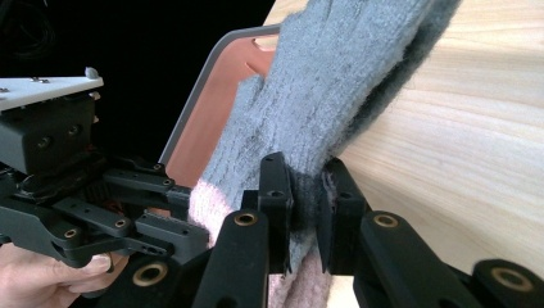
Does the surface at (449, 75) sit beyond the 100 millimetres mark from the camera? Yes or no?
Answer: yes
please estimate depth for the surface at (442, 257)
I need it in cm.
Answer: roughly 20.6 centimetres
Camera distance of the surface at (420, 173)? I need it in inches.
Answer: roughly 9.3 inches
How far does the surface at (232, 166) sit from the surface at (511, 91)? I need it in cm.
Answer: roughly 22.3 centimetres
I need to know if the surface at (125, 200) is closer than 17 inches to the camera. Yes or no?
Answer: yes
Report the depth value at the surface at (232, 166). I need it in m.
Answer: roughly 0.136 metres
